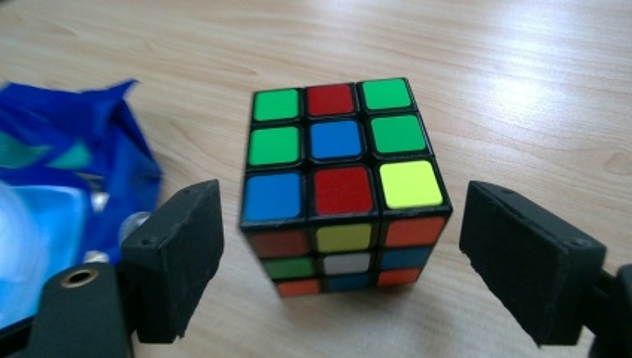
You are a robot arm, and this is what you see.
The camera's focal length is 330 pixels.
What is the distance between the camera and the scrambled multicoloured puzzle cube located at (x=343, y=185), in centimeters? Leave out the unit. 7.5
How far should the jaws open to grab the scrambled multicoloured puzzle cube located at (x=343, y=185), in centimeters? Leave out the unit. 4.6
